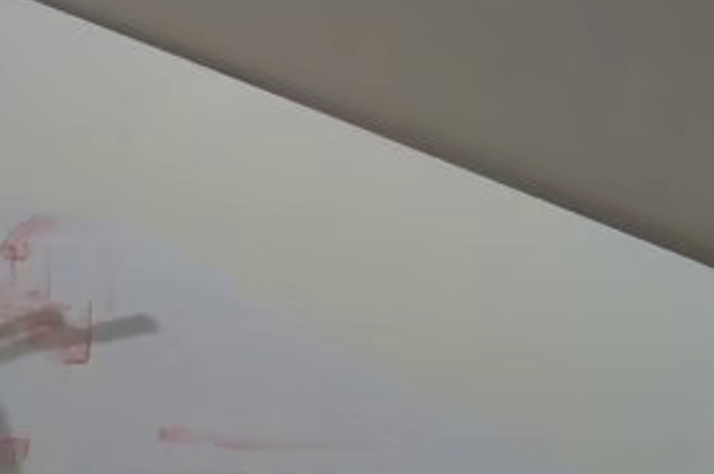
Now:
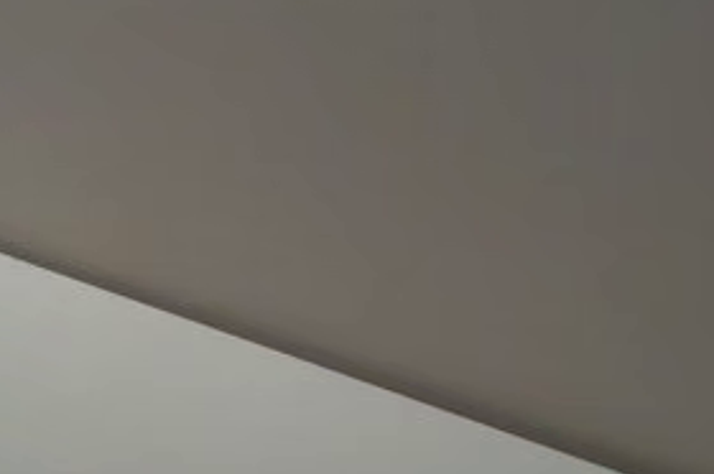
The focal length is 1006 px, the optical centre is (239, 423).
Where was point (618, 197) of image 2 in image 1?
out of view
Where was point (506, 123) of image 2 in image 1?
out of view
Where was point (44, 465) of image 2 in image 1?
[449, 357]
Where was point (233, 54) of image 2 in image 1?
out of view
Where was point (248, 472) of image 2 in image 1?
[684, 390]
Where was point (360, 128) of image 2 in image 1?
out of view
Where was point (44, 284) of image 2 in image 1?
[409, 159]
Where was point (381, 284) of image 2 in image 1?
out of view
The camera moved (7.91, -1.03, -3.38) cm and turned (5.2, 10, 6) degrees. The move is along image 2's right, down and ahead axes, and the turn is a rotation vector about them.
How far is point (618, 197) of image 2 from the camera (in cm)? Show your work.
In image 1: out of view, so can't triangulate
Depth by eye ≈ 36.5 cm
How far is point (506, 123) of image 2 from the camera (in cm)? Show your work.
In image 1: out of view, so can't triangulate
Depth by eye ≈ 37.2 cm
